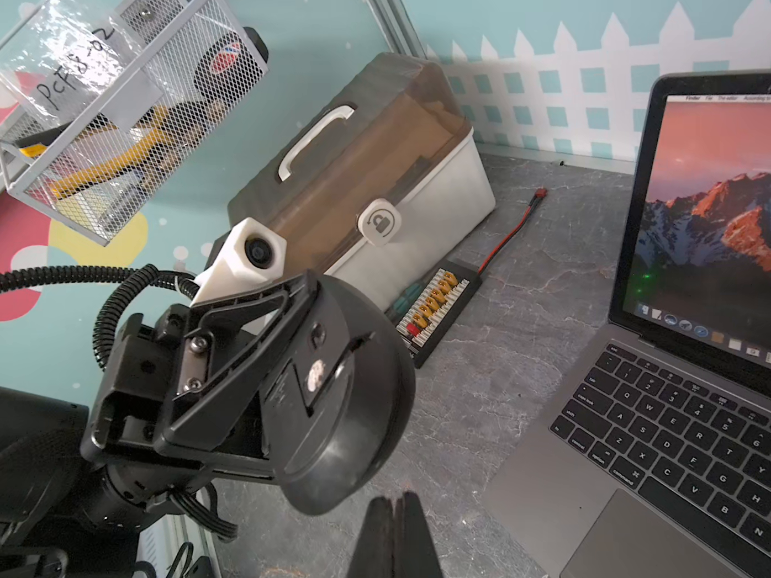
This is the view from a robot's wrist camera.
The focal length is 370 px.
To start with the rightmost of the two items in the image, which should the arm pick up, the laptop at (732, 452) or the wireless mouse at (347, 419)? the laptop
Which would a lidar pulse from the camera bounce back from later: the laptop at (732, 452) or the wireless mouse at (347, 419)? the laptop
In a mirrored copy of this image, which would be further right, the wireless mouse at (347, 419) or the laptop at (732, 452)? the wireless mouse
